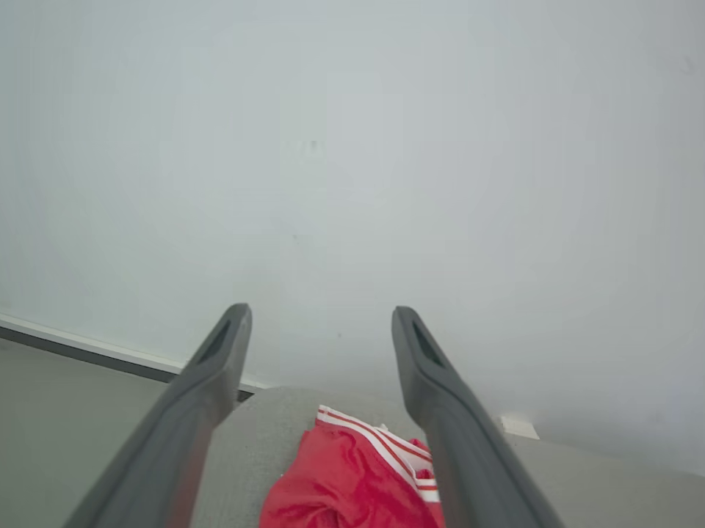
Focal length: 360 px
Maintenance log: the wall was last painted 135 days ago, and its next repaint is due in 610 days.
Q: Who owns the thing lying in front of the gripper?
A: The photo can't tell
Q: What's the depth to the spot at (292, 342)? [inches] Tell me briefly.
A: The depth is 28.0 in.
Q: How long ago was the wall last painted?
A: The wall was last painted 135 days ago.
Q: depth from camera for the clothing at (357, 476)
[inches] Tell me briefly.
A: It's about 11.3 in away.
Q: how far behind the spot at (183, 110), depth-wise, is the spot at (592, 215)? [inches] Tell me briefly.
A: About 3.0 in.
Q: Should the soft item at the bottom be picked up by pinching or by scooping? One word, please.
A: Pinching
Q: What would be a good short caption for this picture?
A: Red striped fabric by a plain wall
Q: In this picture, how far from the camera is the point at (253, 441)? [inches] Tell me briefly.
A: It's roughly 15.3 in from the lens.
